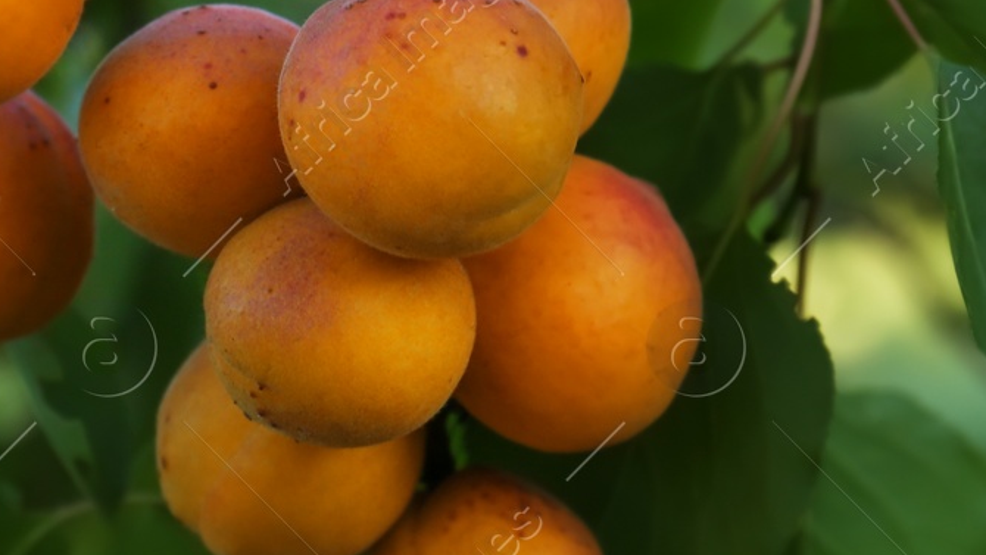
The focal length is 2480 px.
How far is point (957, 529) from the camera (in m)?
0.471
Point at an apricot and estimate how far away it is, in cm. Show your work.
Location: (431, 109)
Edges: (280, 86), (579, 133)
Apparent span = √((579 - 280)² + (133 - 86)²) = 303 px
True span ≈ 4.3 cm
Distance = focal length × true span / apparent span = 2480 × 4.3 / 303 = 35.2 cm
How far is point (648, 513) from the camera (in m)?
0.420
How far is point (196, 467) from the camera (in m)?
0.399
